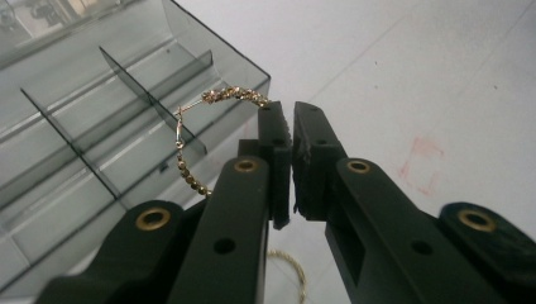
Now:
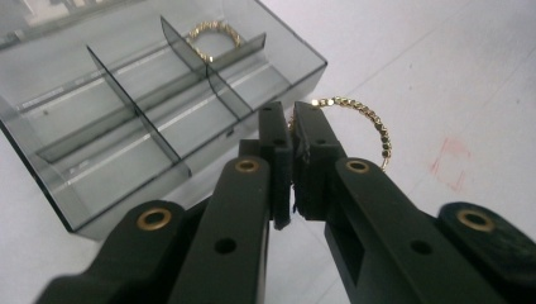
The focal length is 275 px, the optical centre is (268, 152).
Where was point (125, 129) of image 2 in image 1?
[69, 170]
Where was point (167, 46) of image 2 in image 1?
[114, 74]
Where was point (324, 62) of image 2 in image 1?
[267, 76]
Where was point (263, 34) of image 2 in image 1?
[209, 52]
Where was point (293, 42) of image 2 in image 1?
[236, 58]
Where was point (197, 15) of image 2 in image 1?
[145, 37]
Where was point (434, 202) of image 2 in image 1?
hidden
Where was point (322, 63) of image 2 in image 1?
[266, 78]
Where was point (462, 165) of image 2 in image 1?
[434, 165]
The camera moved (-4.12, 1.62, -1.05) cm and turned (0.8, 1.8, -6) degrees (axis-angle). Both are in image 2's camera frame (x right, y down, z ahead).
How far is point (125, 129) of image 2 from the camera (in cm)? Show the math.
Match in image 1: (69, 170)
Lens distortion: small
Corrected for the turn = (69, 170) rotated by (-0.8, -1.8, 6) degrees = (54, 152)
Disparity in x = 54 - 125 = -71 px
Pixels from centre = 54 - 268 = -214 px
Depth = (focal length * move right - pixels from centre * move ahead) / disparity = (275 * (-4.12) - (-214) * (-1.05)) / (-71) = (-1133 - 224.7) / (-71) = -1357.7 / (-71) = 19.1 cm
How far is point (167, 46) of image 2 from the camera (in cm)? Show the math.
Match in image 1: (114, 74)
Lens distortion: small
Corrected for the turn = (114, 74) rotated by (-0.8, -1.8, 6) degrees = (112, 60)
Disparity in x = 112 - 167 = -55 px
Pixels from centre = 112 - 268 = -156 px
Depth = (focal length * move right - pixels from centre * move ahead) / disparity = (275 * (-4.12) - (-156) * (-1.05)) / (-55) = (-1133 - 163.8) / (-55) = -1296.8 / (-55) = 23.6 cm
